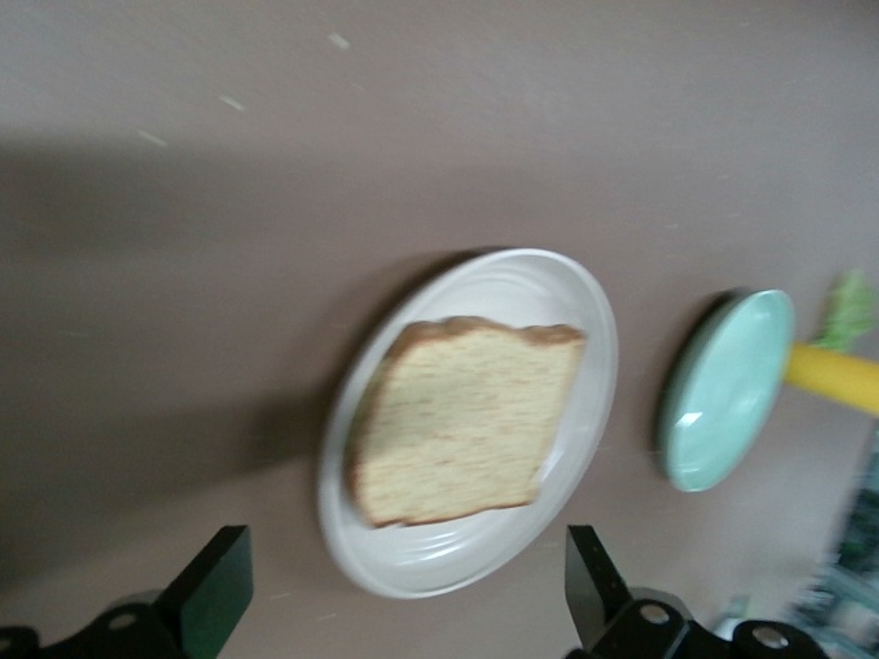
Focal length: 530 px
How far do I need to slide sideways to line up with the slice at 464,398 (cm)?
2 right
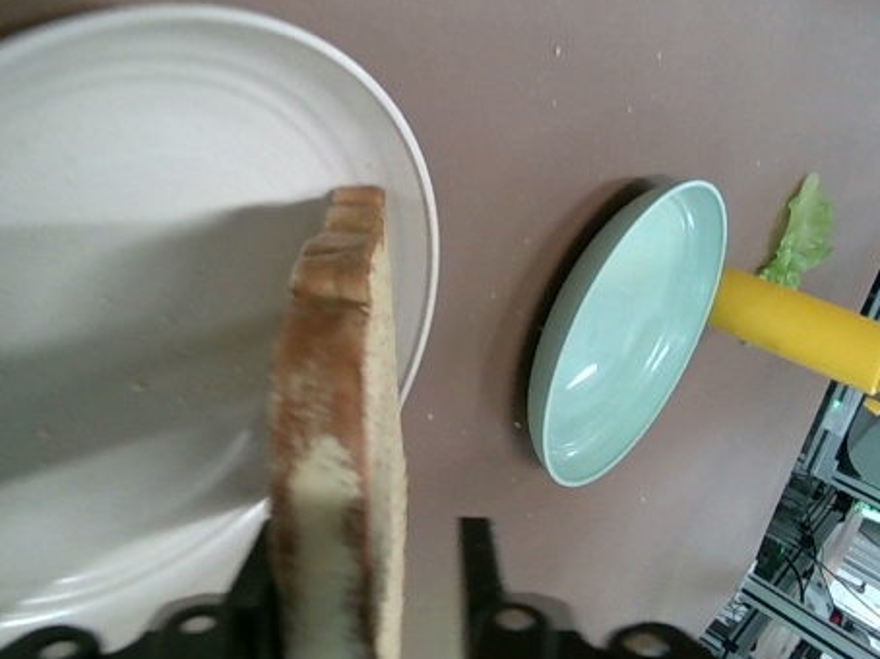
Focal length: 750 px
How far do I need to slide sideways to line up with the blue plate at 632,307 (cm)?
15 right
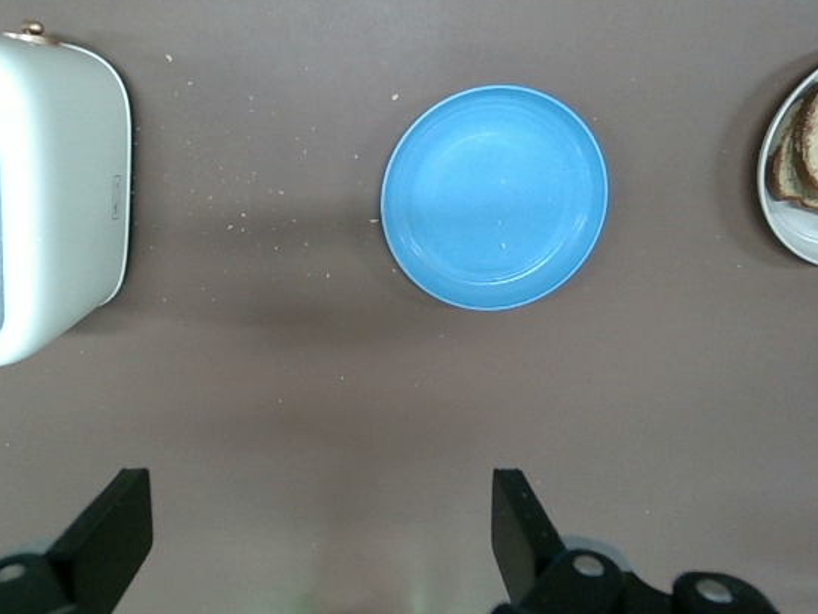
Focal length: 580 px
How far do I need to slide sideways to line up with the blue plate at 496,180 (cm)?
13 right
